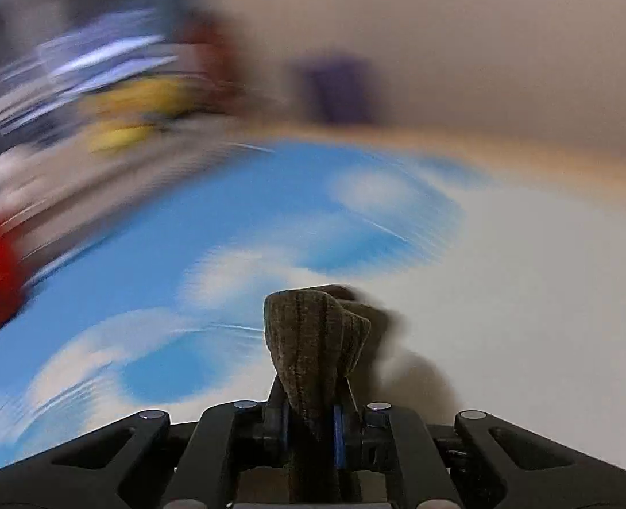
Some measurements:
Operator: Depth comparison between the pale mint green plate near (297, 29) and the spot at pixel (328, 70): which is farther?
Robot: I can't tell, because I don't see any pale mint green plate.
